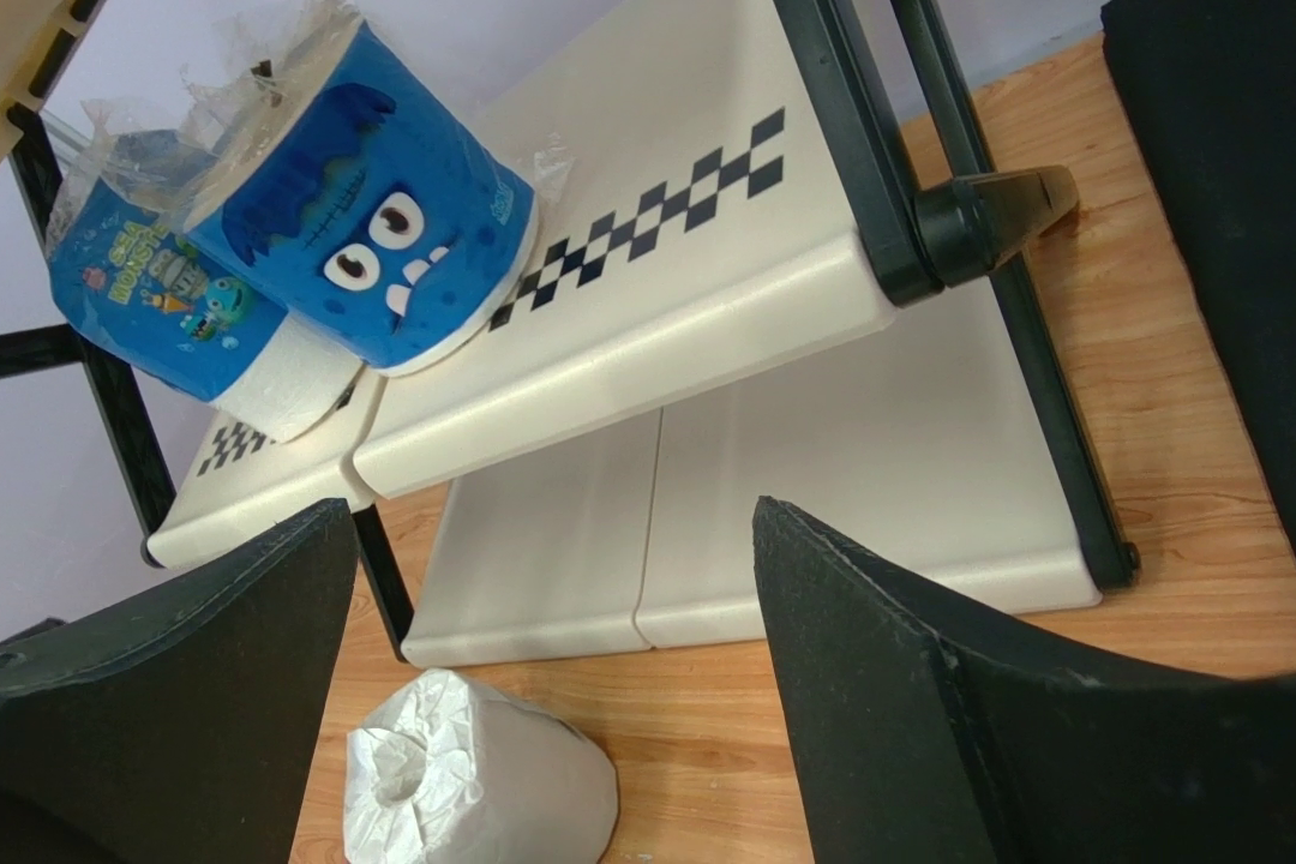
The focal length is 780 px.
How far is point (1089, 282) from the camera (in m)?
0.39
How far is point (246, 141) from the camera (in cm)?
26.9
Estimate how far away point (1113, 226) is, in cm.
39.8
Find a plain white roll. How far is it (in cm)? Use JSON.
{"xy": [480, 784], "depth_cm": 36.1}
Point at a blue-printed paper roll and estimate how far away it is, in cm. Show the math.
Location: (363, 211)
Edges: (249, 111), (506, 294)
Apparent size = √((506 − 249)² + (294 − 111)²) = 315 px
Actual size ≈ 11.4 cm
Depth = focal length × actual size / apparent size = 780 × 11.4 / 315 = 28.2 cm
